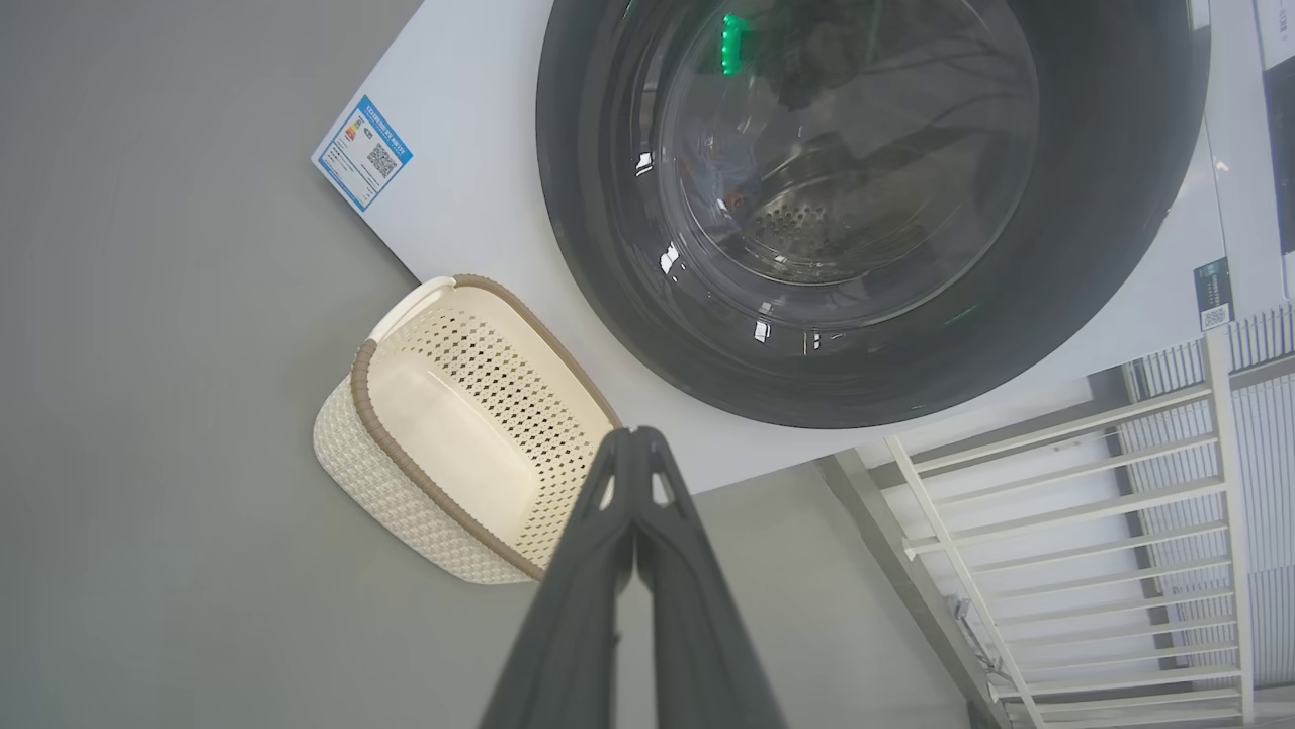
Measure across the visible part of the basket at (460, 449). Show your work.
True size ≈ 23.9 cm
Edge pixels: (398, 534), (548, 331)
Size in pixels = sqrt((548 - 398)^2 + (534 - 331)^2) = 252 px
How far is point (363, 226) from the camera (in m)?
0.56
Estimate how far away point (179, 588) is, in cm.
32.4
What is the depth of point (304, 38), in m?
0.59
